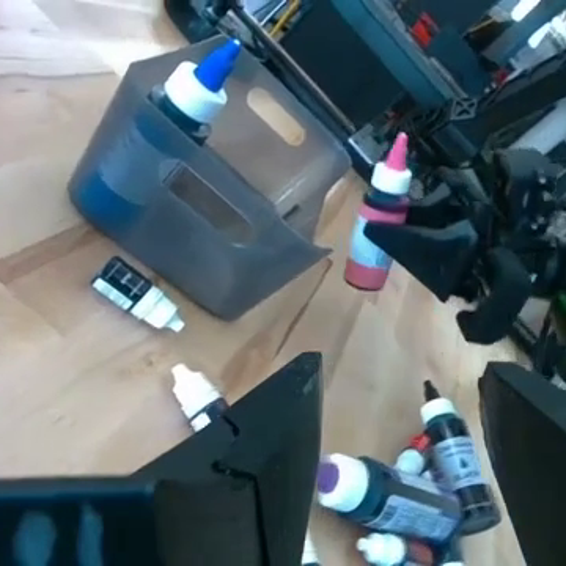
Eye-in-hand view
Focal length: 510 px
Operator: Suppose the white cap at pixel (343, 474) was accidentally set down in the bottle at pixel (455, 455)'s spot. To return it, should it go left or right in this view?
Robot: left
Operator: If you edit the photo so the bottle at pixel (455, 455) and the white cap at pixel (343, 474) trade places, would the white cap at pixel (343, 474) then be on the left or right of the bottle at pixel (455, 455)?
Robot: right
